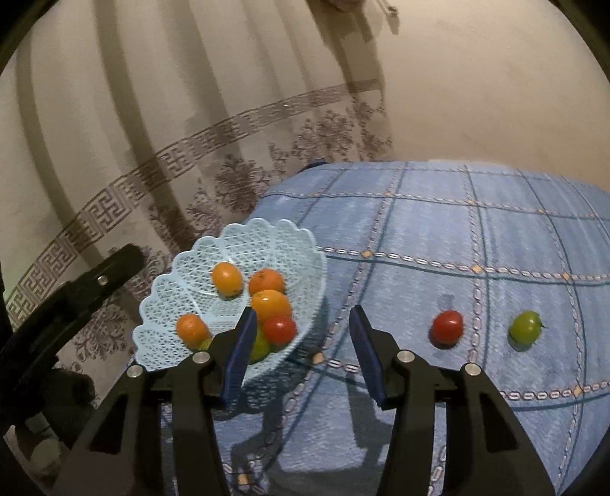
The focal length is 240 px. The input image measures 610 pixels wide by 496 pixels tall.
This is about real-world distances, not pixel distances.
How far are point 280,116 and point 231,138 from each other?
186 mm

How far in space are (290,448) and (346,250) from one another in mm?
217

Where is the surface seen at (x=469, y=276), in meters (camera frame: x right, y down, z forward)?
(0.167, 0.025, 0.192)

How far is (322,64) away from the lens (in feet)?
1.675

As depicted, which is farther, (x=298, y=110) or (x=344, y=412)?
(x=298, y=110)

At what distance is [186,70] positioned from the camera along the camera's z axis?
11.59 inches

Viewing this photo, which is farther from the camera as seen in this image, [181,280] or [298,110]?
[298,110]

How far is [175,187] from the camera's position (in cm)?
30.1

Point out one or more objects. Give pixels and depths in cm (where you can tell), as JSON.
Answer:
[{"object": "green tomato", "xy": [526, 328]}, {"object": "blue checked cloth", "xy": [458, 229], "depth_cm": 24.1}, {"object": "orange", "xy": [272, 305], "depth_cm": 20.0}, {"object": "basket", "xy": [308, 286]}]

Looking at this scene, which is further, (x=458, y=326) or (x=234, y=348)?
(x=458, y=326)

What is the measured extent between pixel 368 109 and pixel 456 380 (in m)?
1.064

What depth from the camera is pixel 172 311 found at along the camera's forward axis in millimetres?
248

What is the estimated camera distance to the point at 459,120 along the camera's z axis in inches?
27.83

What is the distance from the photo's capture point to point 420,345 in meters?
0.165

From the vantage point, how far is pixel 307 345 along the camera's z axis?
19.8cm

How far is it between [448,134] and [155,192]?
41.74 inches

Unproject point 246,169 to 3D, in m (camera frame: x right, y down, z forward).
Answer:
(-0.112, -0.162, 0.435)

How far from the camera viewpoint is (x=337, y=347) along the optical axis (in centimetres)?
18.8
